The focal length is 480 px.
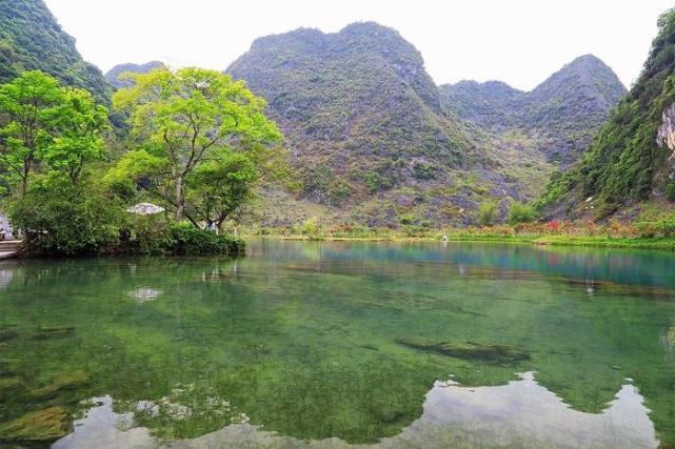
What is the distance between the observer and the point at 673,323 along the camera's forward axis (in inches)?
359

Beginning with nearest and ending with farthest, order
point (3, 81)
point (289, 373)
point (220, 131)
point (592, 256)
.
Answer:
point (289, 373) → point (220, 131) → point (592, 256) → point (3, 81)

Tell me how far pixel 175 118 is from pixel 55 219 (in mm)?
11255

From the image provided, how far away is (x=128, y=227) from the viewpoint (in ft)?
76.6

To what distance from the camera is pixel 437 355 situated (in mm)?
6672

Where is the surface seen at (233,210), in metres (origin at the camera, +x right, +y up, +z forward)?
(-6.42, 0.84, 29.86)

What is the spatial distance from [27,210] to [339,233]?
54186 mm

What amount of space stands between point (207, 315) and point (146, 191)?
22050mm

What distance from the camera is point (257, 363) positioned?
19.7 ft

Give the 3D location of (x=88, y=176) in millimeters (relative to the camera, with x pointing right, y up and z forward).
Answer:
(-12402, 2417, 24203)

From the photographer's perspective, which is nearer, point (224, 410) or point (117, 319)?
point (224, 410)

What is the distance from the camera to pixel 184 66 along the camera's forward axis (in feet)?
84.5

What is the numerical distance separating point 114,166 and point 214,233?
291 inches

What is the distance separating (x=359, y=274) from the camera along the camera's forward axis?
17.8 m

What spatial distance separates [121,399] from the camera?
467 centimetres

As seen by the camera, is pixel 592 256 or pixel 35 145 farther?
pixel 592 256

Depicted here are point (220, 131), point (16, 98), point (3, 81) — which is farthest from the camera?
point (3, 81)

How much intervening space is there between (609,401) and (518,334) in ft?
10.2

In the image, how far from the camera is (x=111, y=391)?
4848mm

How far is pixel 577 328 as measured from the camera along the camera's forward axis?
28.3 feet

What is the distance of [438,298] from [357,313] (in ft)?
10.5

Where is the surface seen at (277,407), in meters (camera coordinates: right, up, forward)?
(-0.57, -1.74, 4.59)

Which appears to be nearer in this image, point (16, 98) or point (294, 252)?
point (16, 98)
